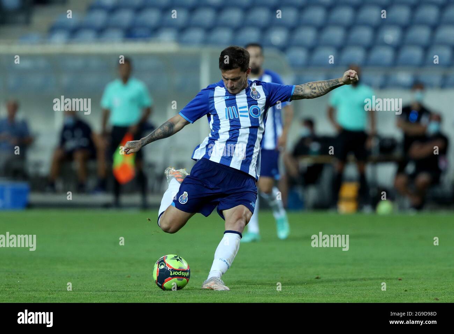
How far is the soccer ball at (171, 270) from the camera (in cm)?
620.3
